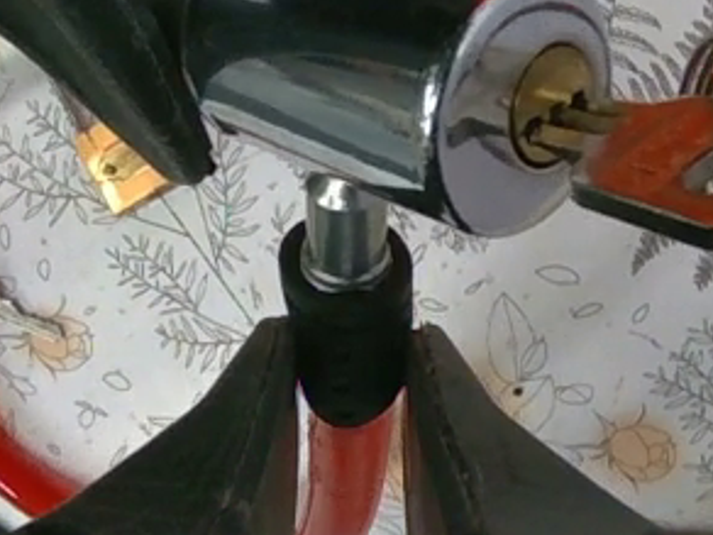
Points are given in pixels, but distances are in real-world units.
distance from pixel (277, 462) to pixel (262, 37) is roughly 1.7in
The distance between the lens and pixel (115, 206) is 12.0in.
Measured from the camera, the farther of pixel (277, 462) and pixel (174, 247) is pixel (174, 247).
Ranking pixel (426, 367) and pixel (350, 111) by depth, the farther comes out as pixel (426, 367).
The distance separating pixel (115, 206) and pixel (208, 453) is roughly 8.7in.
